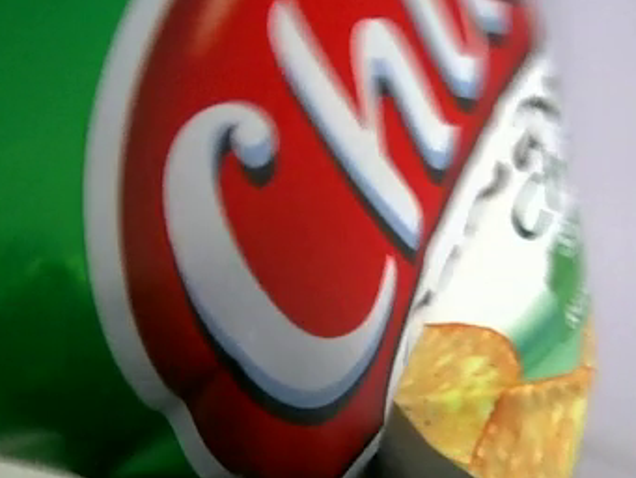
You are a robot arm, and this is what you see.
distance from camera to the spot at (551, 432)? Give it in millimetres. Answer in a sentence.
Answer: The camera is separated from the spot at (551, 432) by 166 millimetres.
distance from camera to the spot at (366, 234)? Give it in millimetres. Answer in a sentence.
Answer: The camera is separated from the spot at (366, 234) by 100 millimetres.
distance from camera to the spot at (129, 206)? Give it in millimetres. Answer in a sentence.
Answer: The camera is separated from the spot at (129, 206) by 81 millimetres.
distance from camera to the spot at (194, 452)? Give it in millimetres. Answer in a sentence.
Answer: The camera is separated from the spot at (194, 452) by 88 millimetres.
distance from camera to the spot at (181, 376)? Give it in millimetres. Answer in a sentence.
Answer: The camera is separated from the spot at (181, 376) by 84 millimetres.
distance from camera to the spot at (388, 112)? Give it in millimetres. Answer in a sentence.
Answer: The camera is separated from the spot at (388, 112) by 103 millimetres.
